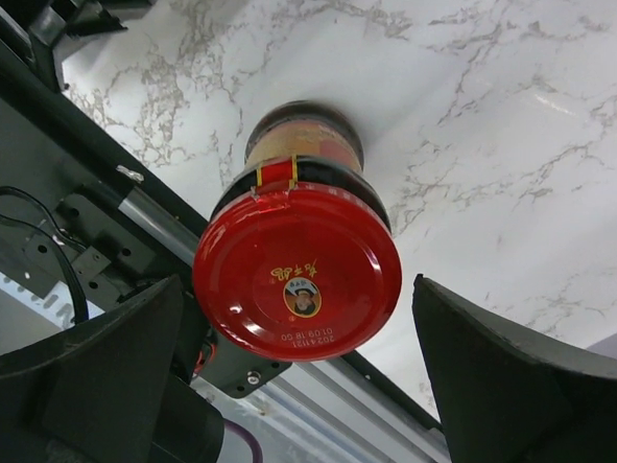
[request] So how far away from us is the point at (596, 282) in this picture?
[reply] 11.4 in
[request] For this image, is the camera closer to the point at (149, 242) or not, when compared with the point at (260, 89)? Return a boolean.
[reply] False
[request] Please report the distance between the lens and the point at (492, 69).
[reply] 8.8 in
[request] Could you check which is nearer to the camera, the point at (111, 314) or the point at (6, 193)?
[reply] The point at (111, 314)
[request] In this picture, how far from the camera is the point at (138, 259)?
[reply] 10.9 in
